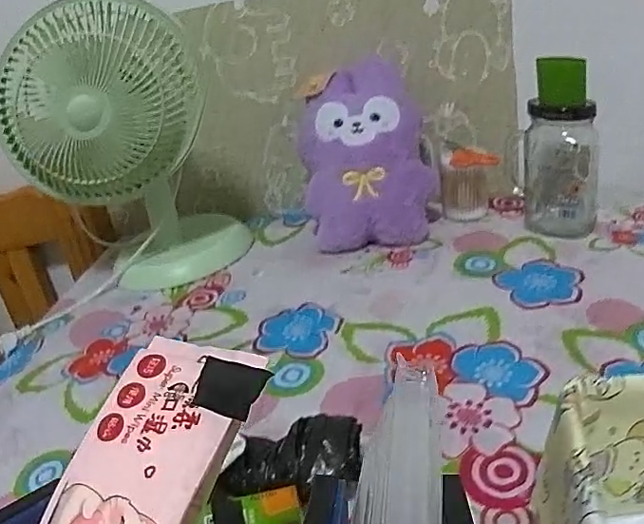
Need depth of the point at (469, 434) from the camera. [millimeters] 348 millimeters
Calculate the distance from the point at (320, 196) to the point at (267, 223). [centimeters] 13.8 centimeters
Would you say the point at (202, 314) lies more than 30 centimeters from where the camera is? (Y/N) Y
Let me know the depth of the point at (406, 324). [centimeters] 47.6 centimeters
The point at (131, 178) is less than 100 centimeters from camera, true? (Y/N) Y
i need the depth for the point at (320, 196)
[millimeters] 622 millimeters
